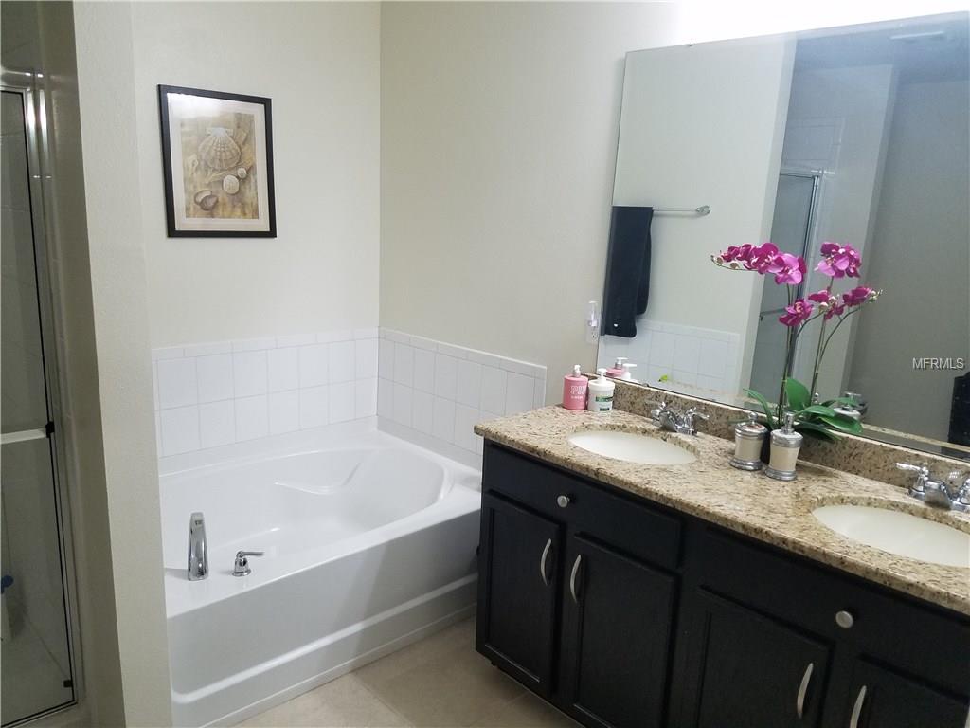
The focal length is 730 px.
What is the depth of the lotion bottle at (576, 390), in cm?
258.9
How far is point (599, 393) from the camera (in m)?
2.526
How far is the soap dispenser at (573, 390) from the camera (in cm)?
258.9
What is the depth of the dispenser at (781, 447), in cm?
198.1
